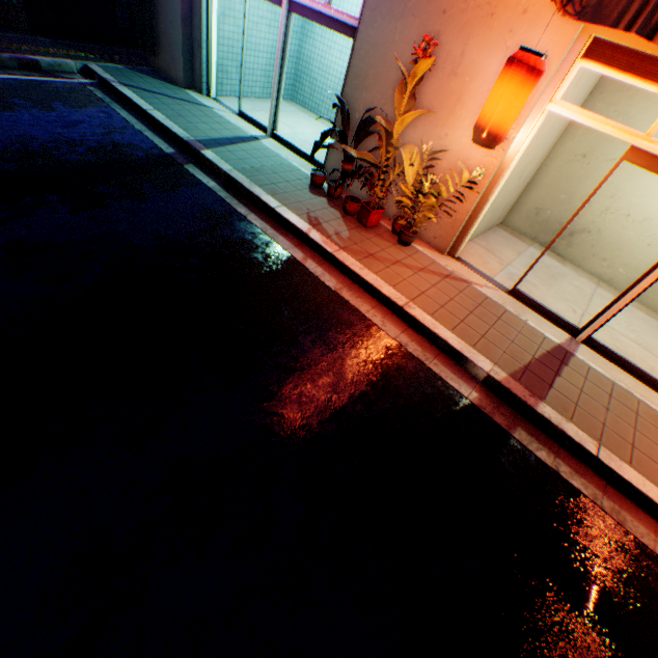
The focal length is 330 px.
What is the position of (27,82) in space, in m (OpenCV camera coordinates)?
(-6.24, -5.10, 6.90)

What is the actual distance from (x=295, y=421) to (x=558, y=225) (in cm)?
735

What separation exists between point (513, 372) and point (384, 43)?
537 centimetres

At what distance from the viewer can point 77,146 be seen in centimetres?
567

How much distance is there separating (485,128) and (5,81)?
912cm

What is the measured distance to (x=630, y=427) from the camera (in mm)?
4135

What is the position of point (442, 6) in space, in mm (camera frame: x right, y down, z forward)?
(1566, -4433, 4566)

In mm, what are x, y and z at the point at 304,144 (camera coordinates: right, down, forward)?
(-591, -4487, 8098)

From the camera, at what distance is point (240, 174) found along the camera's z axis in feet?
19.9

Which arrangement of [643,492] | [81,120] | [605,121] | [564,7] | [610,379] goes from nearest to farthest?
1. [564,7]
2. [643,492]
3. [605,121]
4. [610,379]
5. [81,120]

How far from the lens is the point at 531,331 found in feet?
16.5

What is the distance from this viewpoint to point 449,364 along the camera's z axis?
4.34m

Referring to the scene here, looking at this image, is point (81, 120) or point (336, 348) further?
point (81, 120)

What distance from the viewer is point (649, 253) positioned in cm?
643

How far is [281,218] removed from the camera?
5503mm

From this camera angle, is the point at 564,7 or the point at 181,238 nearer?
the point at 564,7

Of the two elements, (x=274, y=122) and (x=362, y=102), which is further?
(x=274, y=122)

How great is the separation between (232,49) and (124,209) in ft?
21.1

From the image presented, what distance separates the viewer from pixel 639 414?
4.35 m

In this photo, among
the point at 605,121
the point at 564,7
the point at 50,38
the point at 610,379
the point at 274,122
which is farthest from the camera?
the point at 50,38

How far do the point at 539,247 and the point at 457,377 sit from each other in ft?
16.9

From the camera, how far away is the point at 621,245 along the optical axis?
6652 millimetres

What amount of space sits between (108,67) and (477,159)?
30.0 feet
